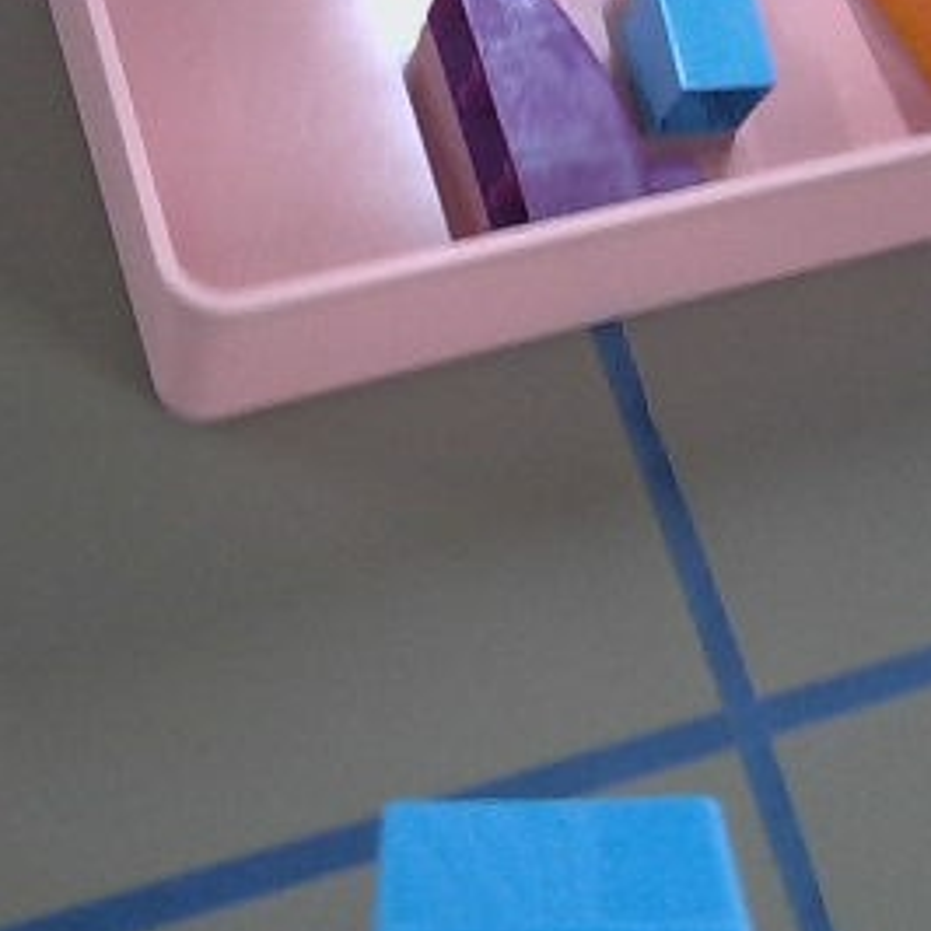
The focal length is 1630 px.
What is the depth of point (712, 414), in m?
0.463
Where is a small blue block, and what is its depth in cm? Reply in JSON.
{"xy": [694, 33], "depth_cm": 47.4}
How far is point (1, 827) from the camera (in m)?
0.378
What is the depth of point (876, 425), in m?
0.474
